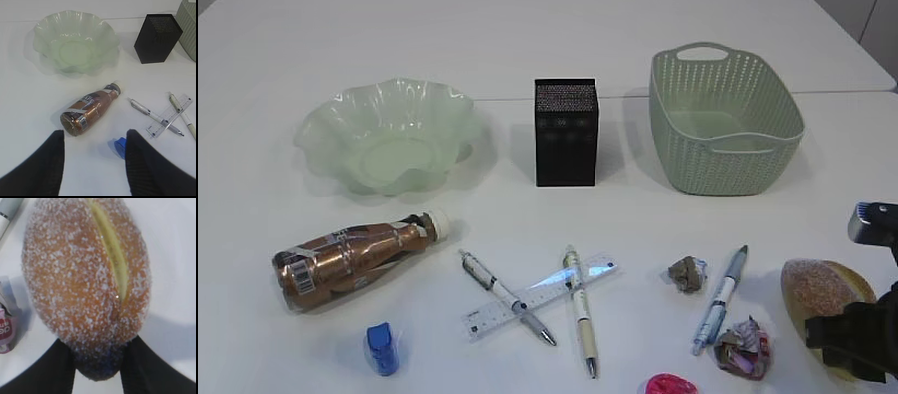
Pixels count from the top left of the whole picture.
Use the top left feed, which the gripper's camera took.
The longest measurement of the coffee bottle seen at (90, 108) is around 15.2 cm.
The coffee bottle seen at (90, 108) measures 5.5 cm across.
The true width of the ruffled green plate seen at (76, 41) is 21.0 cm.
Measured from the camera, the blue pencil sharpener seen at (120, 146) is 39.2 cm away.
